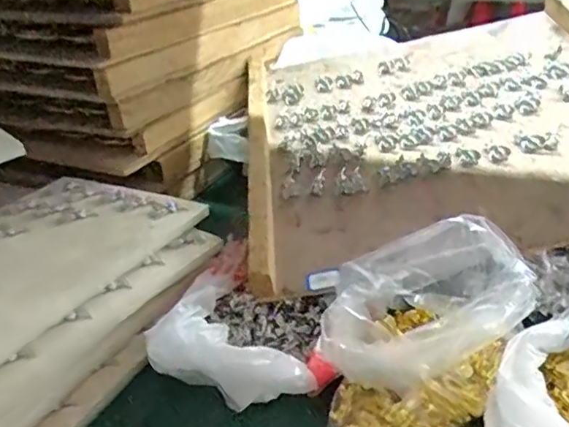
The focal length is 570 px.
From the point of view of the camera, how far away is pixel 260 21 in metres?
0.732

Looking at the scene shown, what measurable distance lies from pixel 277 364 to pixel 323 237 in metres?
0.142

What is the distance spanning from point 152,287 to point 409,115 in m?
0.312

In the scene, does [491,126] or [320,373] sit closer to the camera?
[320,373]

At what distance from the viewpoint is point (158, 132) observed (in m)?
0.606

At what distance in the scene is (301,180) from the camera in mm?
542

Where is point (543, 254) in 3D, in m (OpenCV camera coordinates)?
(0.206, 0.032, 0.438)

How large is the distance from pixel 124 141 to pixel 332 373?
0.324 metres

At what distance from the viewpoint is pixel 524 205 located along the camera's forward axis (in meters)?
0.460

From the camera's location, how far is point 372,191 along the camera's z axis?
1.681 ft

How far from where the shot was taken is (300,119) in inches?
24.52

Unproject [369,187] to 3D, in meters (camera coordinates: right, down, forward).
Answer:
(0.078, -0.023, 0.516)

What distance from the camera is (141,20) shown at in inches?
21.34

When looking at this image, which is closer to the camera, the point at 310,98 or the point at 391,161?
the point at 391,161

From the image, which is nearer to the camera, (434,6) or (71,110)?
(71,110)

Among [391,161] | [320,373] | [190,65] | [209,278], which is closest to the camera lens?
[320,373]

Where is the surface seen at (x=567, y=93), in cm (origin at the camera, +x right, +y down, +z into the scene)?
(28.2, -11.9, 55.2)

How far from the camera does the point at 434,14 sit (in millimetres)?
2096

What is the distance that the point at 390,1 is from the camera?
1.854 meters

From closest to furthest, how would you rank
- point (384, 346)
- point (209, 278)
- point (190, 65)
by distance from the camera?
point (384, 346) → point (209, 278) → point (190, 65)

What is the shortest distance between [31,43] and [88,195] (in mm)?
156

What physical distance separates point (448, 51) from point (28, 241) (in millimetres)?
491

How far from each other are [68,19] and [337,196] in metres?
0.298
